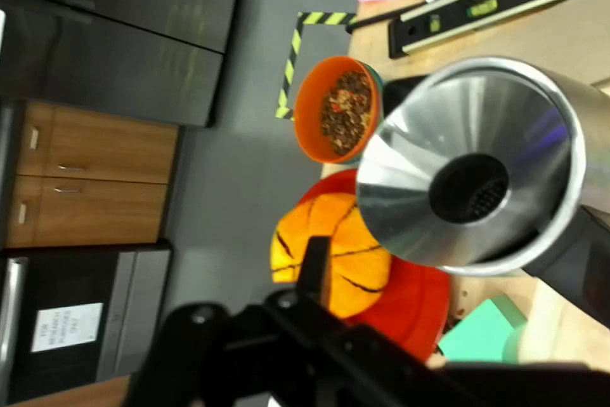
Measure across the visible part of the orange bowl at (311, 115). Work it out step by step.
Real span ≈ 12.3 cm
Opposite edges: (314, 161), (358, 61)
Apparent span = √((358 − 314)² + (161 − 61)²) = 109 px
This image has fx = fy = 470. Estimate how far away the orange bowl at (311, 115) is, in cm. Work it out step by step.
Distance from the camera = focal length × real span ÷ apparent span = 470 × 12.3 ÷ 109 = 53.0 cm
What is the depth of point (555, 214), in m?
0.220
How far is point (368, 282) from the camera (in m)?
0.478
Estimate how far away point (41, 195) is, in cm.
208.4
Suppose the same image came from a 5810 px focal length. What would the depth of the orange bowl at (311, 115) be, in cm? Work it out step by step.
Distance from the camera = focal length × real span ÷ apparent span = 5810 × 12.3 ÷ 109 = 655.6 cm
